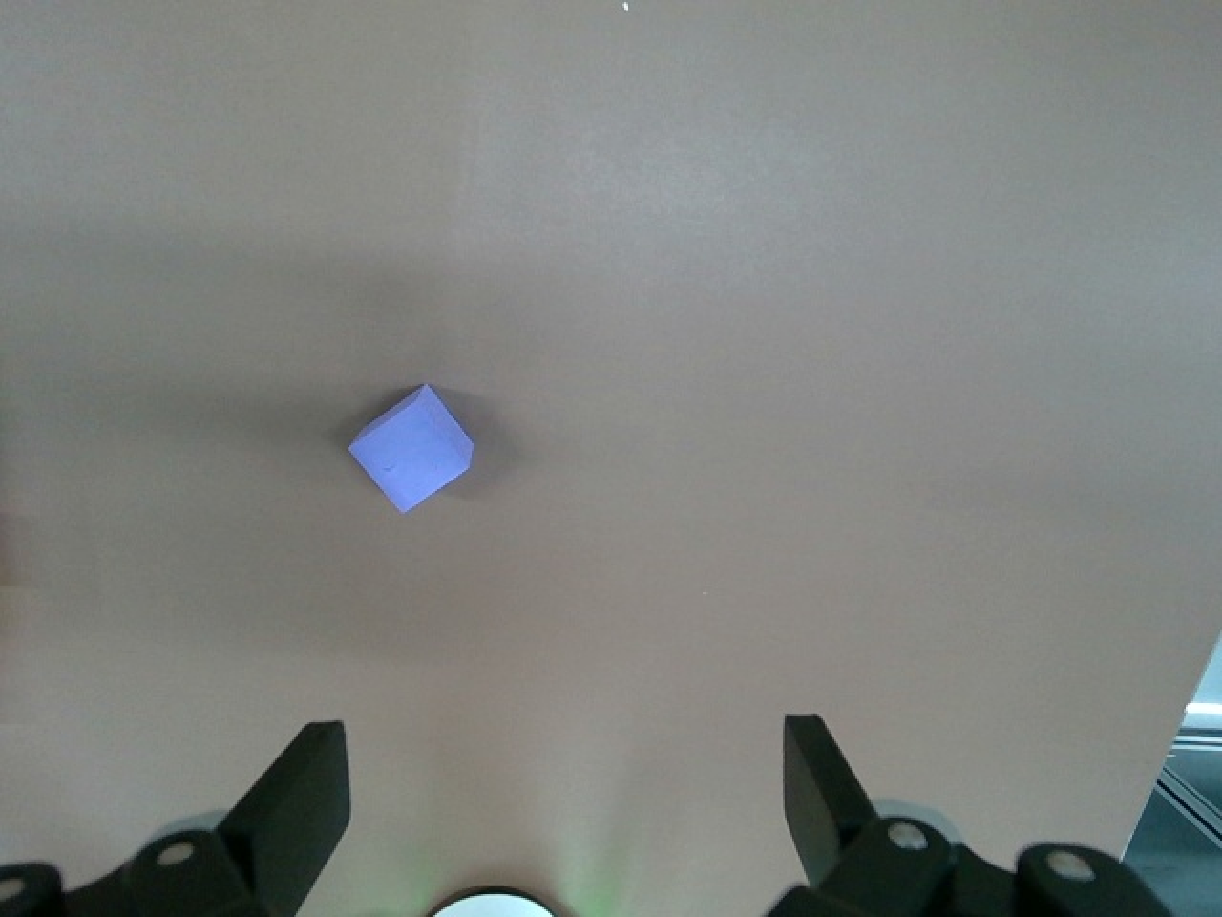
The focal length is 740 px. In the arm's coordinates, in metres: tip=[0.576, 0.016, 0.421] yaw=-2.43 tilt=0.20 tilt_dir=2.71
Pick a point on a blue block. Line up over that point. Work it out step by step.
Blue block: at (413, 449)
Going straight down, the gripper lands at: (547, 376)
Offset right in the picture ≈ -0.096 m
Offset up in the picture ≈ -0.038 m
Picture right, in the arm's axes = (cos(yaw), sin(yaw)) = (cos(-2.43), sin(-2.43)) = (-0.757, -0.653)
Picture up, in the arm's axes = (-sin(yaw), cos(yaw)) = (0.653, -0.757)
Move = offset right × picture right + offset up × picture up = -0.096 × (-0.757, -0.653) + (-0.038) × (0.653, -0.757) = (0.048, 0.091) m
New position = tip + move = (0.576, 0.016) + (0.048, 0.091) = (0.624, 0.107) m
Distance to move = √(0.048² + 0.091²) = 0.103 m
Lined up before moving (within 0.02 m)? 0.103 ≥ 0.02, so no
